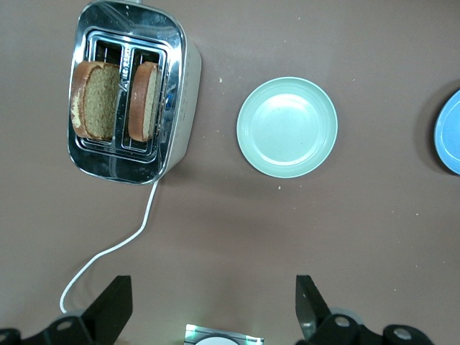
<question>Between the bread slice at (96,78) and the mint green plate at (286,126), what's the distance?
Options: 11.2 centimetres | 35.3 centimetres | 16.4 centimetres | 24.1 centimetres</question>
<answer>35.3 centimetres</answer>
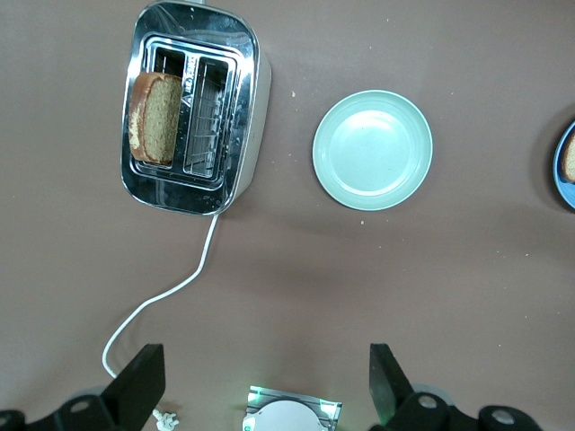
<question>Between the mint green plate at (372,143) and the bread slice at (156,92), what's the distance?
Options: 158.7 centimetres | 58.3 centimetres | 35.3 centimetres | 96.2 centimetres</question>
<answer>35.3 centimetres</answer>
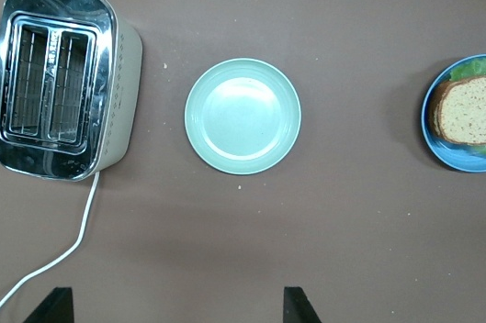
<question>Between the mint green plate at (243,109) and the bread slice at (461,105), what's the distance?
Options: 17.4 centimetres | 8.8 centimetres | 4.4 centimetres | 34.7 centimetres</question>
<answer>34.7 centimetres</answer>
